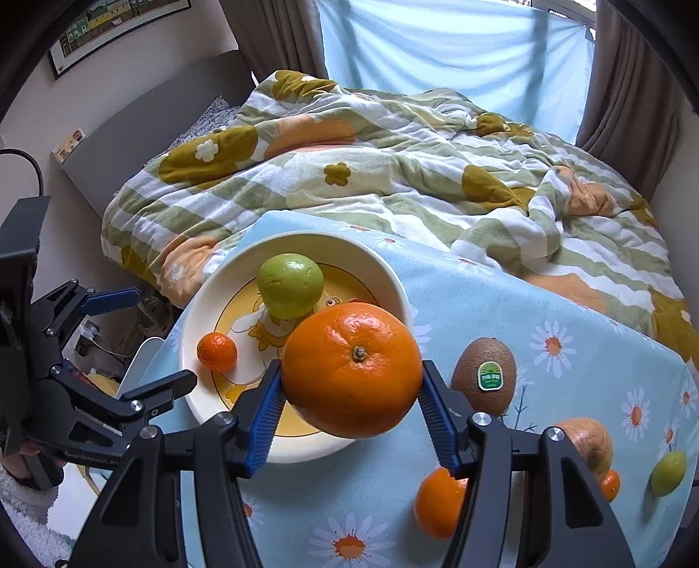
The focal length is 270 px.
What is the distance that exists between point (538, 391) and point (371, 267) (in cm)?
18.2

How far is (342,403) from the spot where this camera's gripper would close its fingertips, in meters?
0.043

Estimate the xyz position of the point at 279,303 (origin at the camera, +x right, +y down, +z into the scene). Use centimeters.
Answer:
(-5.4, 0.4, 20.3)

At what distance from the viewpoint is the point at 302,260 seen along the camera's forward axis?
0.209m

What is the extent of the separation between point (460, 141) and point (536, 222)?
48.8 cm

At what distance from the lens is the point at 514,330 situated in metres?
0.208

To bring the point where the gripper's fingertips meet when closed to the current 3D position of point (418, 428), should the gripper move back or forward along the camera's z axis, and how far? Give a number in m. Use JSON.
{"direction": "forward", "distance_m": 0.053}

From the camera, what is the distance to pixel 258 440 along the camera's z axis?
0.070 metres

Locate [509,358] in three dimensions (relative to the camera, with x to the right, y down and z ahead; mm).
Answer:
(116, 44, 167)

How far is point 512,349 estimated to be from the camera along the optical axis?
0.199 meters

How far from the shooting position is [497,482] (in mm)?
46

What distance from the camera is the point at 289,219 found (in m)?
0.323

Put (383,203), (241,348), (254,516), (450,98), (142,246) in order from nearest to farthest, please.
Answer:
(254,516) < (241,348) < (383,203) < (142,246) < (450,98)

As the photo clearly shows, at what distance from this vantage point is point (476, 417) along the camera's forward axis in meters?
0.071

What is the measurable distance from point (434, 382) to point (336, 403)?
37 millimetres

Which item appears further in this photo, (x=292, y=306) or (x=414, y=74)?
(x=414, y=74)

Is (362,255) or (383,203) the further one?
(383,203)

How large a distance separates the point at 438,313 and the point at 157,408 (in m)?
0.223

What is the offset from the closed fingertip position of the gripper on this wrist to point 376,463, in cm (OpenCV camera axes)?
(1.8, 8.6, 4.3)

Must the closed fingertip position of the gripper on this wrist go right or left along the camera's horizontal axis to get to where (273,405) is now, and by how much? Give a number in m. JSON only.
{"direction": "left", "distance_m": 0.029}

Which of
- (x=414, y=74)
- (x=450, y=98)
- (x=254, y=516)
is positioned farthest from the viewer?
(x=414, y=74)

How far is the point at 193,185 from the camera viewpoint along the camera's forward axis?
667mm

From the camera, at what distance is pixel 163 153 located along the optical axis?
31.94 inches

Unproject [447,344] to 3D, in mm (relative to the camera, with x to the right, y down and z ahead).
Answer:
(81, 38, 212)

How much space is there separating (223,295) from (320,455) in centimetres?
17.9

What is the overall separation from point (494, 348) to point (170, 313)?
3.695ft

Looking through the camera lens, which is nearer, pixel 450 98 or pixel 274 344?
pixel 274 344
